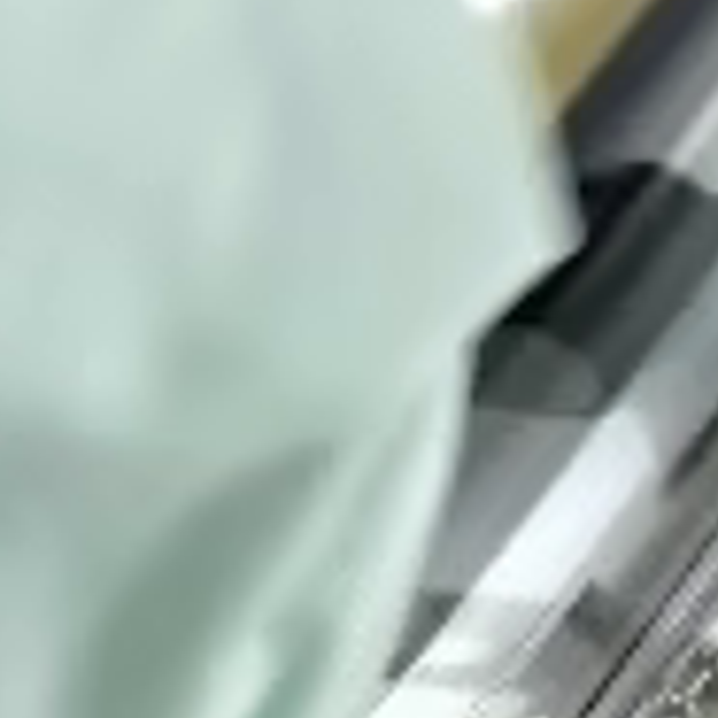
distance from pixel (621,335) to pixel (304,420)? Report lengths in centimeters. 13
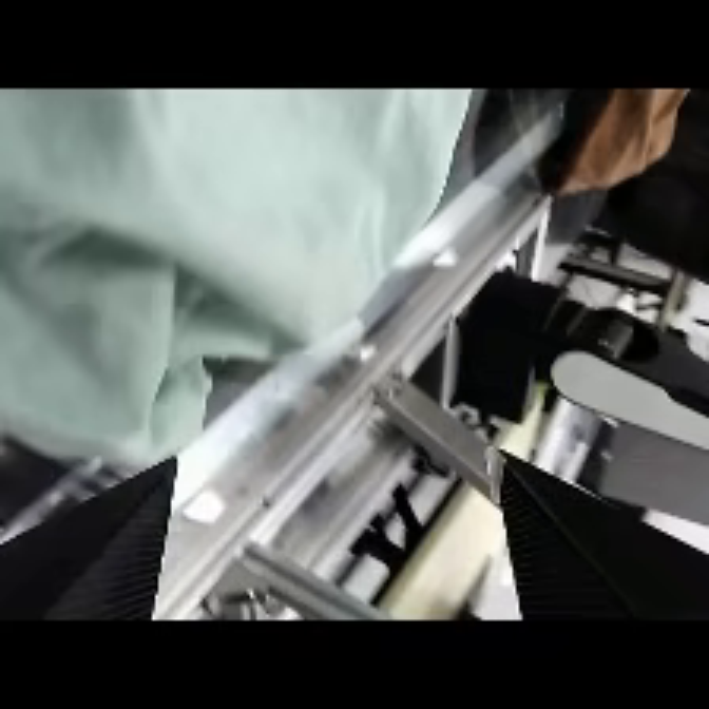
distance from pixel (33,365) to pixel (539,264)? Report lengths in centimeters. 70
